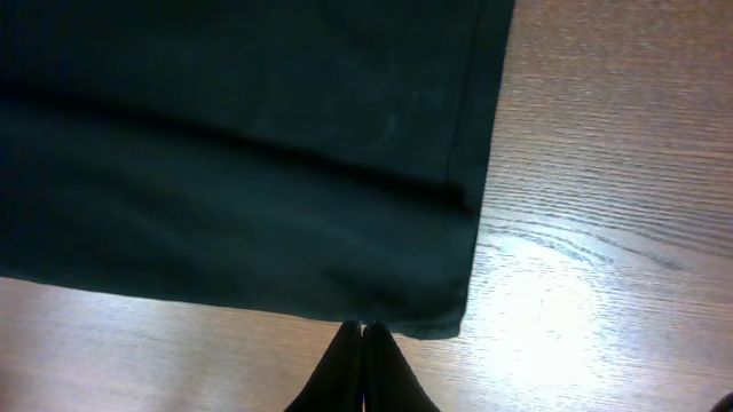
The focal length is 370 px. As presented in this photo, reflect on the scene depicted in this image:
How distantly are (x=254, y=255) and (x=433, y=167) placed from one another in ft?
0.41

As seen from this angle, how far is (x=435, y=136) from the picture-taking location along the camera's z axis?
194mm

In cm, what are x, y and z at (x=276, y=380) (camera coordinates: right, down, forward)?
(-6.7, 13.6, 28.6)

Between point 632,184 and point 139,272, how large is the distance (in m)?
0.31

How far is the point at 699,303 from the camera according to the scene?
214 mm

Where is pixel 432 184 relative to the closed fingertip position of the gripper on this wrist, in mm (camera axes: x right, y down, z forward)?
(38, -46, 110)

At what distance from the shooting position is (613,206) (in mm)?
197

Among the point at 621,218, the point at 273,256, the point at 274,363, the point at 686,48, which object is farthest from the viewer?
the point at 274,363

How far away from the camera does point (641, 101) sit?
0.17 m

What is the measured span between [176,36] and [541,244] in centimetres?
22.6

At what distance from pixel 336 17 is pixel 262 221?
121 mm

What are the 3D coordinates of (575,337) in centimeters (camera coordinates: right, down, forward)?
(13.5, 8.4, 23.4)

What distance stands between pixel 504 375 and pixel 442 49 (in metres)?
0.21

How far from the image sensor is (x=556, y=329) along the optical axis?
0.23 m

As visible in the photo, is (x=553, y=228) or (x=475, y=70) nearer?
(x=475, y=70)

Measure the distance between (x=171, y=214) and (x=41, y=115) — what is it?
91mm

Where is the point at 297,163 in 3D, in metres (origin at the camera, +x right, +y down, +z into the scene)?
(-0.037, -0.023, 0.207)

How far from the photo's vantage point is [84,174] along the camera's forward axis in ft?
0.75

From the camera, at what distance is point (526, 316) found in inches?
9.15

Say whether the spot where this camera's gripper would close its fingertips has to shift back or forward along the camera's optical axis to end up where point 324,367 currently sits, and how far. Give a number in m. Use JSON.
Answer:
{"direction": "back", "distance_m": 0.028}

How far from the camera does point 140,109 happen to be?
0.678ft

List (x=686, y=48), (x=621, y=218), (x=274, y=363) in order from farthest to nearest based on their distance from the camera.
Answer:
(x=274, y=363) > (x=621, y=218) > (x=686, y=48)

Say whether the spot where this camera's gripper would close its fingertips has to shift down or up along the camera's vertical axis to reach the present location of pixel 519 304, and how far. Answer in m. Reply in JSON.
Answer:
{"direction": "down", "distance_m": 0.027}

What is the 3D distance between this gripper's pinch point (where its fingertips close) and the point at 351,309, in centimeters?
15.5

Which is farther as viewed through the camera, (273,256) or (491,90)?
(273,256)

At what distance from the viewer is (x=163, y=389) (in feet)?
1.01

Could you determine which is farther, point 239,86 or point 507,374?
point 507,374
